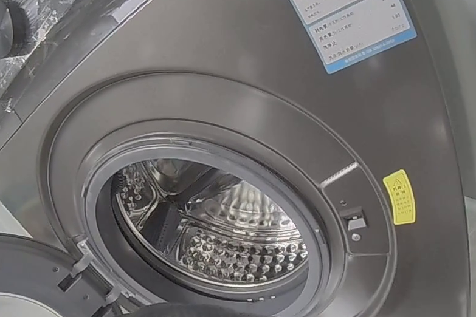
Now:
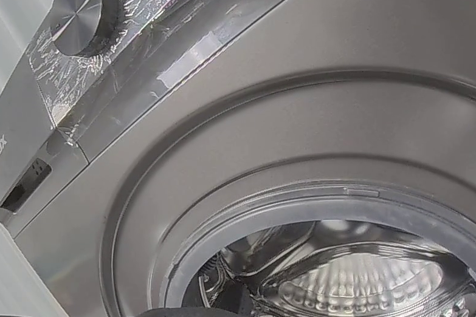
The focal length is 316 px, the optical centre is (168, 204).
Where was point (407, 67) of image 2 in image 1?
[194, 67]
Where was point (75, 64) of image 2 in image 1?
[4, 61]
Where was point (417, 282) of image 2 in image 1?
hidden
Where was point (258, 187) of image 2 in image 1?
[125, 137]
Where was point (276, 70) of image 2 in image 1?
[119, 69]
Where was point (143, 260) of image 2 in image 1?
[68, 185]
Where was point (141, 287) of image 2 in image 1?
[70, 202]
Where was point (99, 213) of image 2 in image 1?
[34, 155]
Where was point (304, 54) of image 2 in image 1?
[133, 60]
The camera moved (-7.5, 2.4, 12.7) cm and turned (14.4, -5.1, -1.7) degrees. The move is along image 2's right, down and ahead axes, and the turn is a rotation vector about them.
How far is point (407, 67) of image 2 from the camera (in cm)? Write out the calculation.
Match in image 1: (194, 67)
Lens distortion: too large to triangulate
Depth ~ 12.9 cm
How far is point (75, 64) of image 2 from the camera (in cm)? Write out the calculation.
Match in image 1: (4, 61)
Lens distortion: too large to triangulate
Depth ~ 21.6 cm
